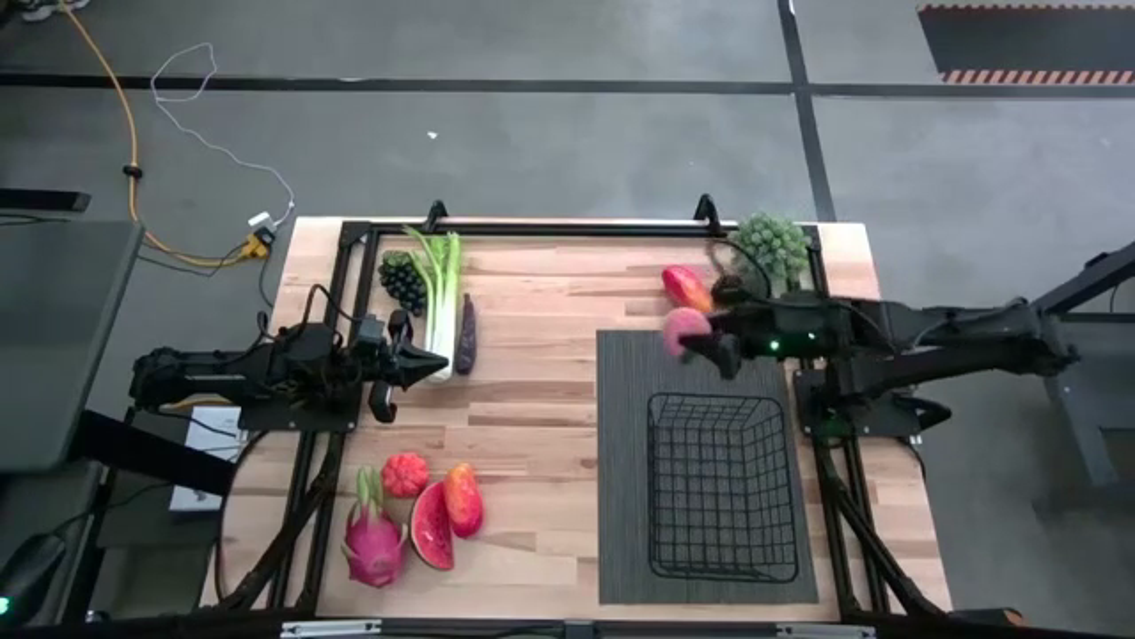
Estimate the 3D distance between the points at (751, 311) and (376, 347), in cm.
52.8
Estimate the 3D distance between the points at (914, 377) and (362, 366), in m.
0.829
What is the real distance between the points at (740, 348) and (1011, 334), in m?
0.328
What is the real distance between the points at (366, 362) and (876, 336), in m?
0.701
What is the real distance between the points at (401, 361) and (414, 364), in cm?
2.0
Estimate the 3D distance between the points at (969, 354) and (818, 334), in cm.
29.6
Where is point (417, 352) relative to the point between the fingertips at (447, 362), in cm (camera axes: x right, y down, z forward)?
-4.7, -1.7, -0.2
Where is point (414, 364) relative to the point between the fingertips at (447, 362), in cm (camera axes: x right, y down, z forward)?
-4.8, 0.1, -2.0
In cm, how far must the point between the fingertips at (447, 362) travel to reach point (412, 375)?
5.8
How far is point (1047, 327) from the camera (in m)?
0.750
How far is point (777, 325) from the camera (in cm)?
76.6
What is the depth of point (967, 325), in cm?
71.2
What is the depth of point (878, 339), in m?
0.707
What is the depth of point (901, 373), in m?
0.864
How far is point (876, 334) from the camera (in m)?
0.710
